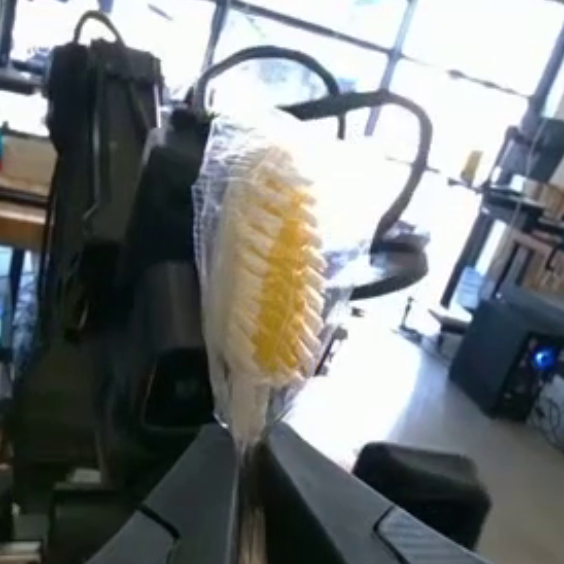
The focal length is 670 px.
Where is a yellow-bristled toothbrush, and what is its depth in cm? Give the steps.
Position in the image: (266, 280)
Edge pixels: (255, 436), (277, 147)
Size in pixels = sqrt((277 - 255)^2 + (436 - 147)^2) = 290 px
Real size: about 4.5 cm
Distance = focal length * real size / size in pixels = 670 * 4.5 / 290 = 10.4 cm
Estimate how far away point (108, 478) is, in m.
0.220
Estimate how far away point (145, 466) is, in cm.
21.0
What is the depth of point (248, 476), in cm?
9.5
